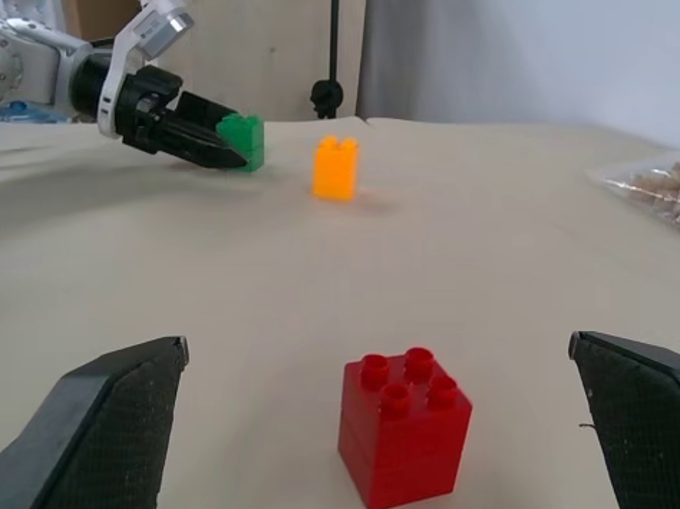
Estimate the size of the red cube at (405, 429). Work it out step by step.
Actual size: about 5.0 cm
Opposite edges: (387, 355), (424, 500)
Apparent size = sqrt((424 - 387)^2 + (500 - 355)^2) = 150 px
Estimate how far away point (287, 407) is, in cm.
22.2
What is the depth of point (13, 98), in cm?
42.6
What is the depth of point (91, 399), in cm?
7.1
